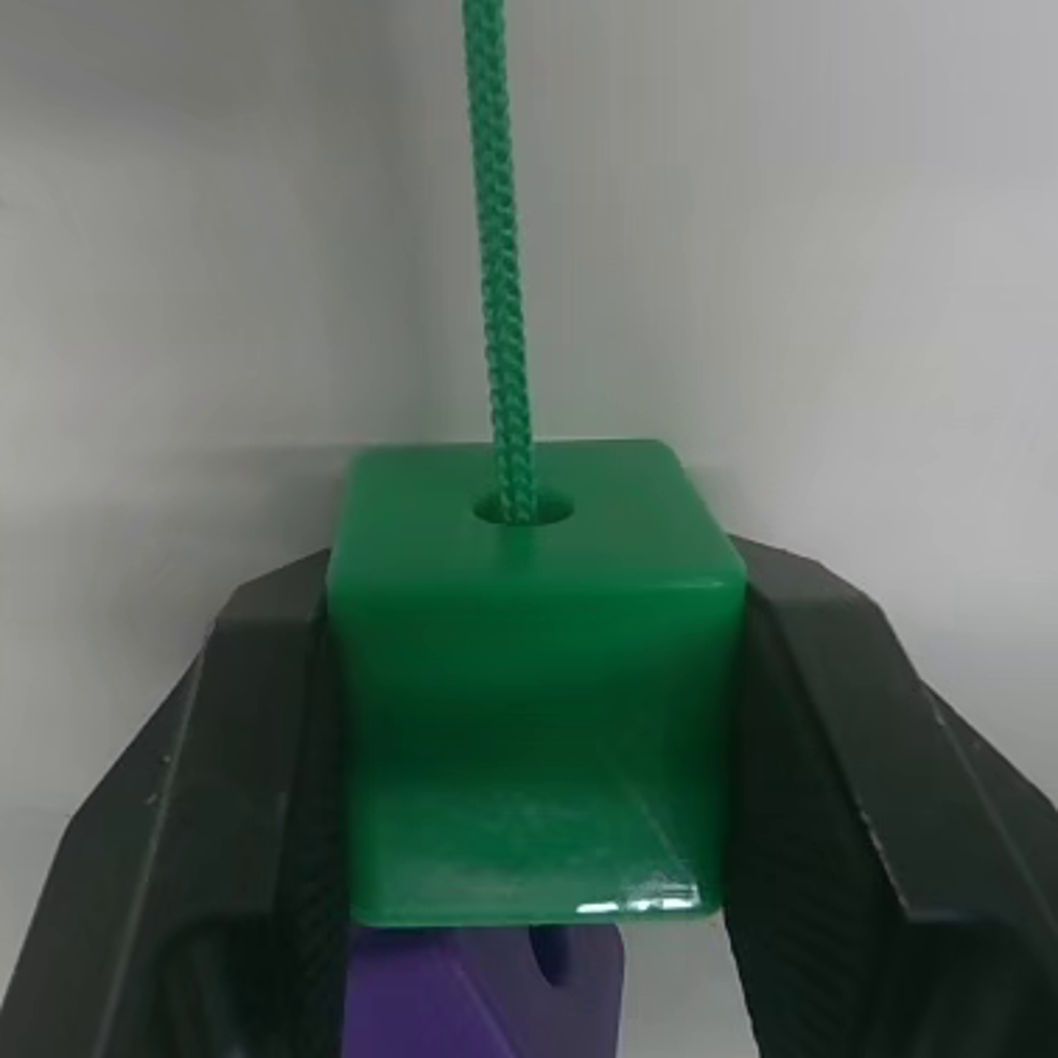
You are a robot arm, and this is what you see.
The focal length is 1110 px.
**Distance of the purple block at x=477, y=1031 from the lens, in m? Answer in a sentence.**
In this image, the depth of the purple block at x=477, y=1031 is roughly 0.086 metres.

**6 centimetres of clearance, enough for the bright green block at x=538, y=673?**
Yes

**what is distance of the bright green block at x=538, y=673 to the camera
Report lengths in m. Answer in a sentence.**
The range from the camera to the bright green block at x=538, y=673 is 0.075 metres.

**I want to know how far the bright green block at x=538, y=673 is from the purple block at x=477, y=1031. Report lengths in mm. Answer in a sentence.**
As the crow flies, the bright green block at x=538, y=673 to the purple block at x=477, y=1031 is 32 millimetres.

